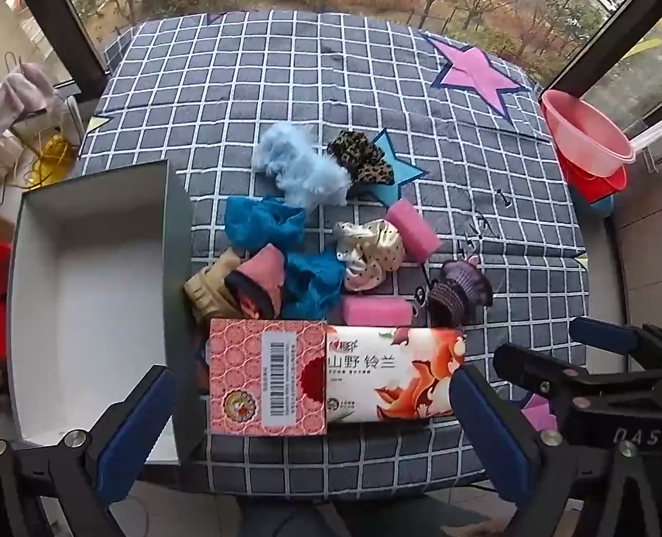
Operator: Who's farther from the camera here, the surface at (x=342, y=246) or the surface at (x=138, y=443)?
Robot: My answer is the surface at (x=342, y=246).
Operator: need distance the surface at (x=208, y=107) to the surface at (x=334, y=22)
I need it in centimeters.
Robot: Somewhere around 28.5 cm.
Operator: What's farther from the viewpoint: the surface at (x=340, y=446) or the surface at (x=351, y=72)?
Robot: the surface at (x=351, y=72)
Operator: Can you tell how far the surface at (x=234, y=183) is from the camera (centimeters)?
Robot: About 38.2 cm from the camera.
